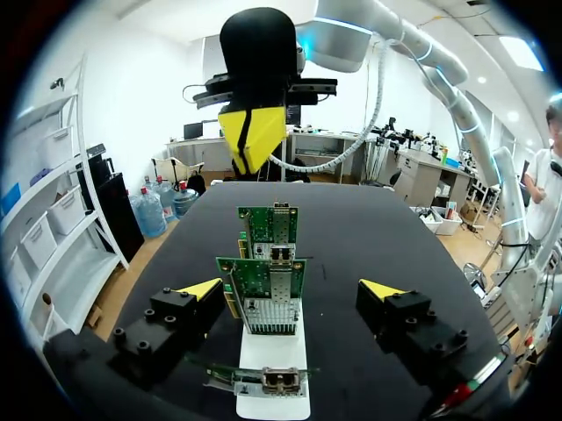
The z-distance from the camera to the surface at (x=318, y=299) is 0.8 feet.
The z-distance from the camera to the surface at (x=193, y=246) is 1.1 feet.
The z-distance from the camera to the surface at (x=153, y=189) is 5.0 feet.
The z-distance from the camera to the surface at (x=390, y=300) is 0.2 feet.
The z-distance from the camera to the surface at (x=315, y=130) is 8.2 feet.
The z-distance from the camera to the surface at (x=224, y=173) is 9.9 feet.
In camera coordinates, the surface at (x=164, y=162) has a depth of 5.4 feet.
